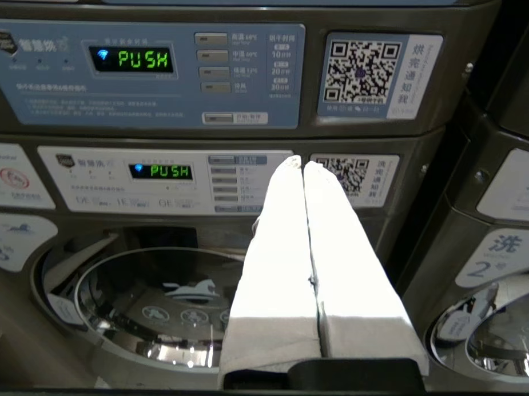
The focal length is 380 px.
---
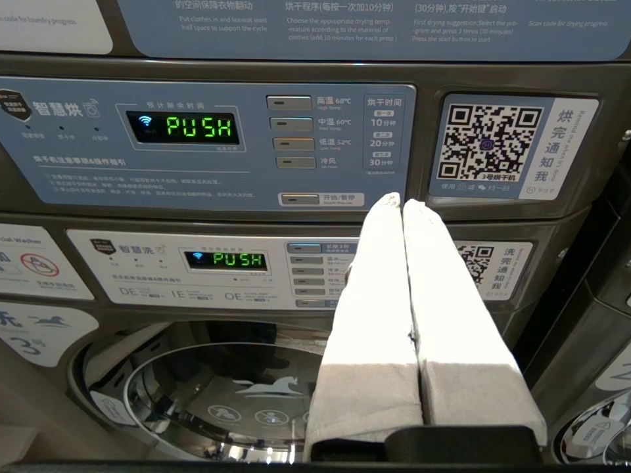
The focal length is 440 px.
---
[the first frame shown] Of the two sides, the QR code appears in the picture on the right.
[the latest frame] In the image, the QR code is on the right.
